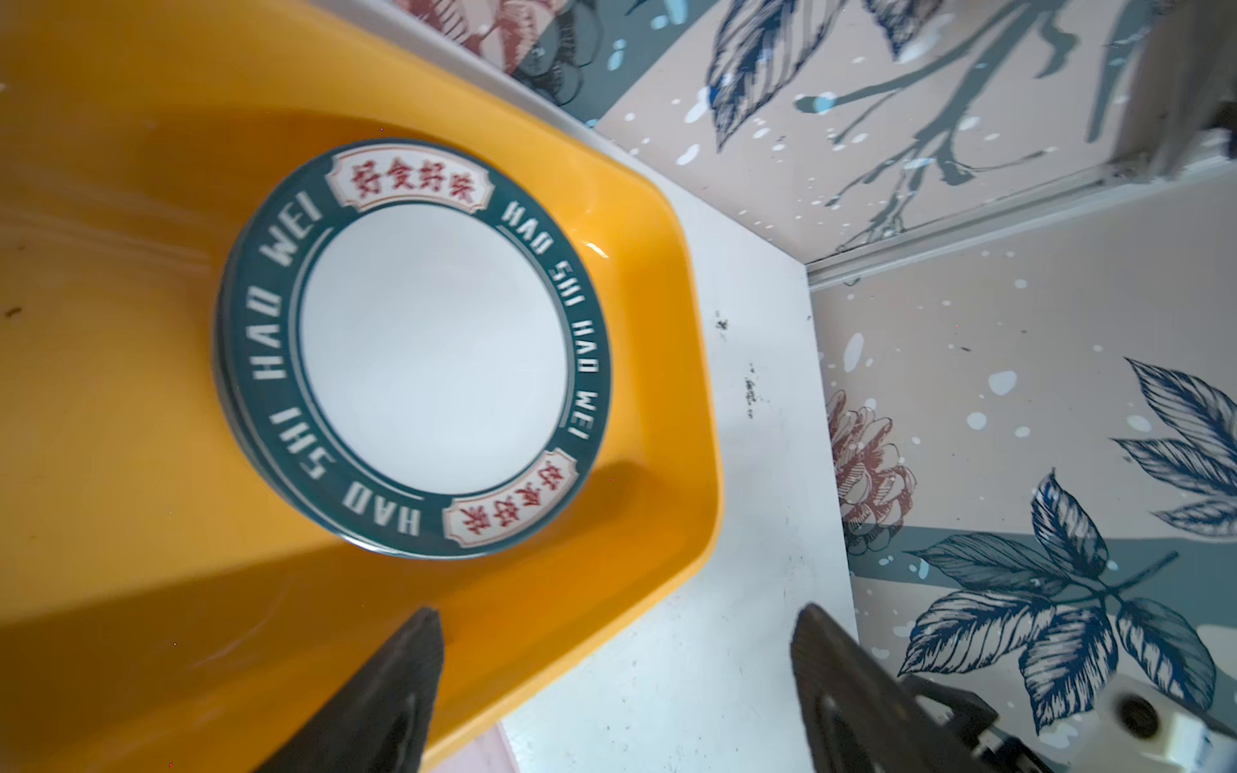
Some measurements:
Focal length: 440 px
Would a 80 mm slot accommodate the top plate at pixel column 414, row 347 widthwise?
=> no
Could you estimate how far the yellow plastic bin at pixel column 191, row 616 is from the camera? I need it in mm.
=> 158
